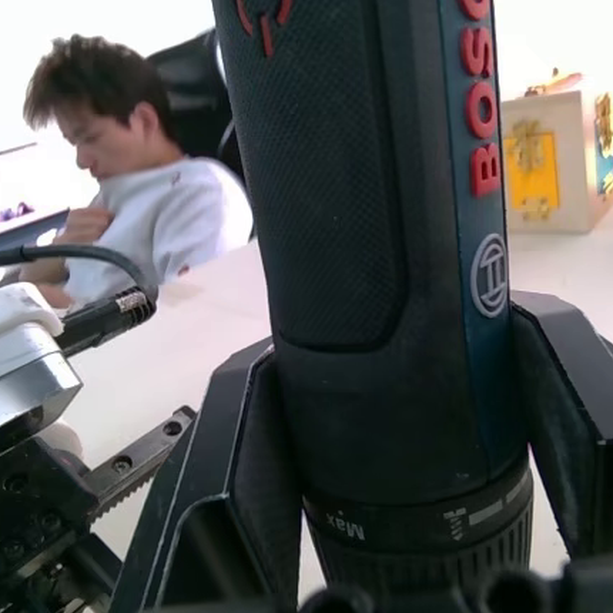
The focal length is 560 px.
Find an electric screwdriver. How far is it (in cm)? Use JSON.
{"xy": [361, 77], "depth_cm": 6.1}
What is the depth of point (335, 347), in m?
0.072
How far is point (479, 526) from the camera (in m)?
0.081
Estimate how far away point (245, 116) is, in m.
0.070
